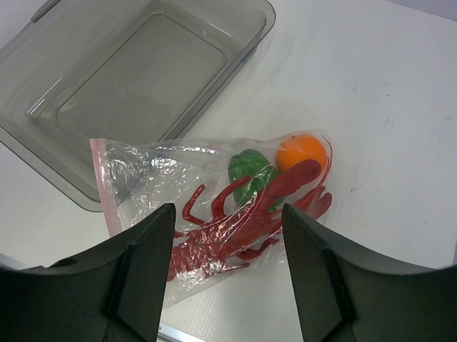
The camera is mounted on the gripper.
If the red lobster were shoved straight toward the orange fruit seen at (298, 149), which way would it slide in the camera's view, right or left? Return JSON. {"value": "right"}
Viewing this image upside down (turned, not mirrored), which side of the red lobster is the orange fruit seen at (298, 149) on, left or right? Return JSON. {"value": "left"}
